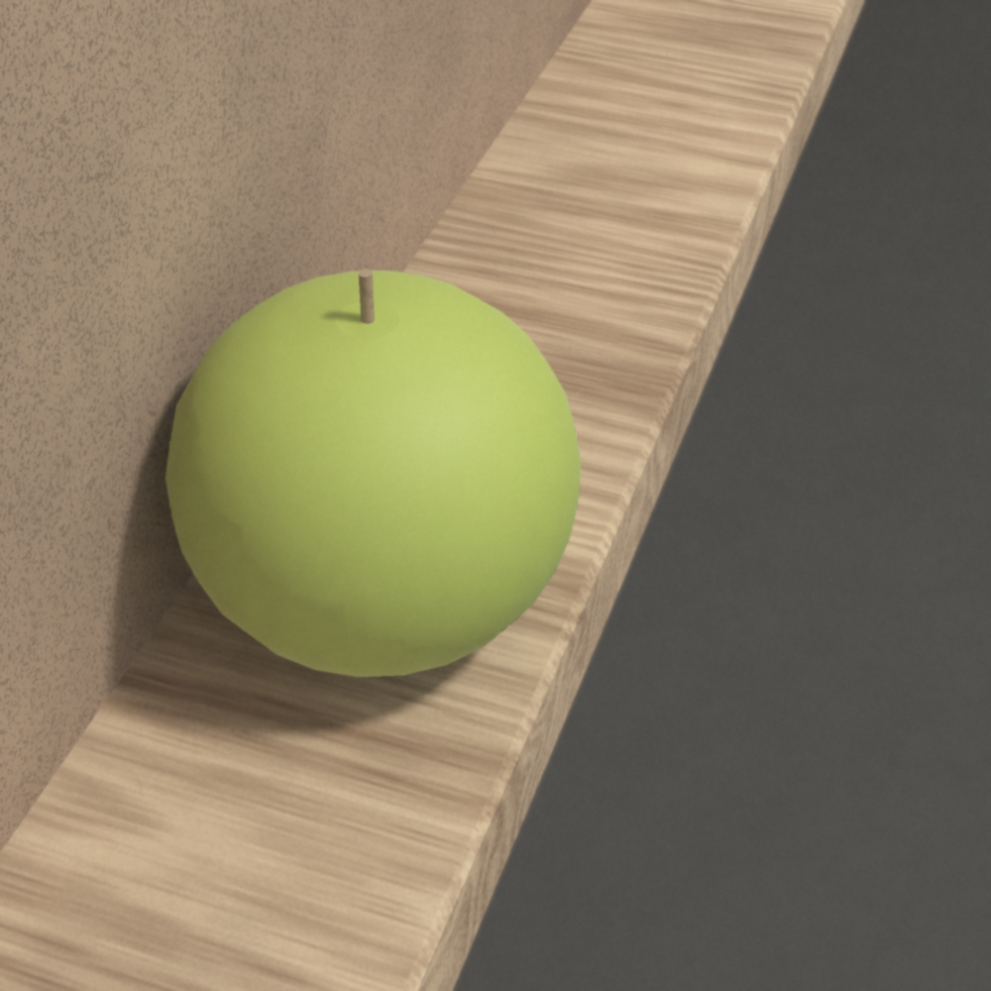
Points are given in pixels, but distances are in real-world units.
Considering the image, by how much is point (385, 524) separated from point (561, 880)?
88.7 centimetres

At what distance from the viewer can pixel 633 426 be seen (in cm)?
39.5

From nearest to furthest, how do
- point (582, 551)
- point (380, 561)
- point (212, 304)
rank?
point (380, 561), point (212, 304), point (582, 551)

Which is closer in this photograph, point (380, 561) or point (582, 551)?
point (380, 561)

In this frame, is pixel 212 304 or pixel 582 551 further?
pixel 582 551

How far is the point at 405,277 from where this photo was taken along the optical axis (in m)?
0.317

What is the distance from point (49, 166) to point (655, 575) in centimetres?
111.1

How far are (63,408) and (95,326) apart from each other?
0.016m

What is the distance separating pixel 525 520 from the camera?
30.0 centimetres

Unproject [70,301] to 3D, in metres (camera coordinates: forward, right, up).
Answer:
(0.281, -0.072, 0.033)

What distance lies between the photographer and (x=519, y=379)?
0.304 metres

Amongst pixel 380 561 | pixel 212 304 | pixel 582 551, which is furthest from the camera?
pixel 582 551

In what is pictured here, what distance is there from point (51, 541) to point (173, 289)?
0.180 feet

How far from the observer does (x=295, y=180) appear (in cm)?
35.9

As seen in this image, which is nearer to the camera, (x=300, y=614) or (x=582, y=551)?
(x=300, y=614)

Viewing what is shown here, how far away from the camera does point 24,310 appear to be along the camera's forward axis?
0.880 ft

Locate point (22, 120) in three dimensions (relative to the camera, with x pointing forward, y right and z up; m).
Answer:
(0.255, -0.072, 0.057)

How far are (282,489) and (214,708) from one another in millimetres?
62

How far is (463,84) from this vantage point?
1.481ft

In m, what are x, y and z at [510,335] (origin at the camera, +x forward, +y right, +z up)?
(0.312, 0.003, 0.030)

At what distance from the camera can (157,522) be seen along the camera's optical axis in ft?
1.095

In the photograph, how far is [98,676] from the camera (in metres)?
0.325
